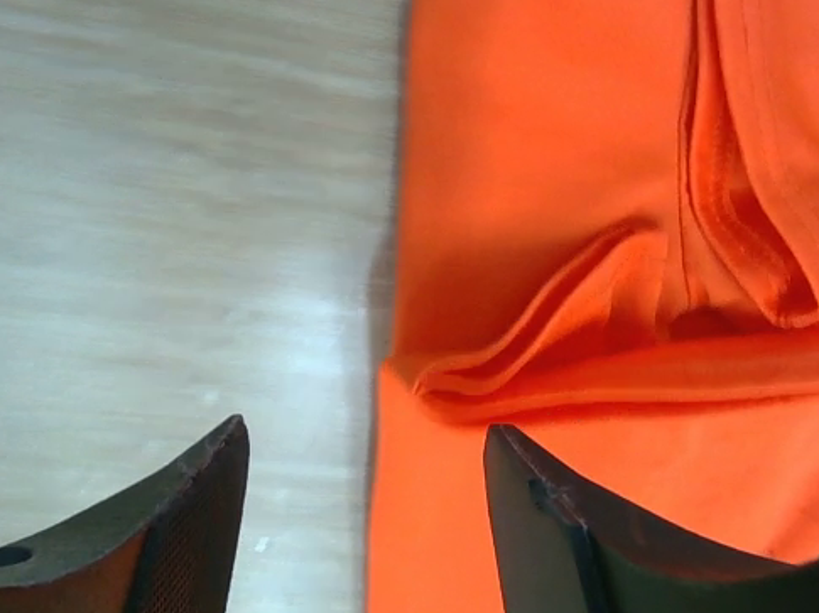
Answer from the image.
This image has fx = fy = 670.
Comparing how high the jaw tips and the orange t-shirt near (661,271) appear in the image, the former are lower.
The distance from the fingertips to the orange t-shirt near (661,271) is 13 cm.
